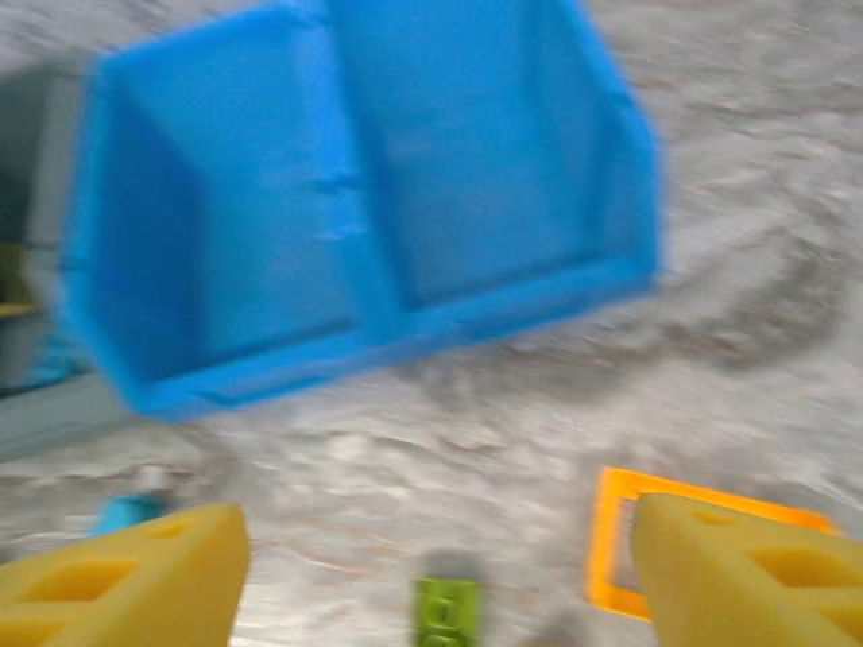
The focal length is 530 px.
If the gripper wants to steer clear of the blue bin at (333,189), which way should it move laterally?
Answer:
right
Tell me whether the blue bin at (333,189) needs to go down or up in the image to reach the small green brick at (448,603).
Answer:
down
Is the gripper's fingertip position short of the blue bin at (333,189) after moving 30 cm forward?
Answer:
no
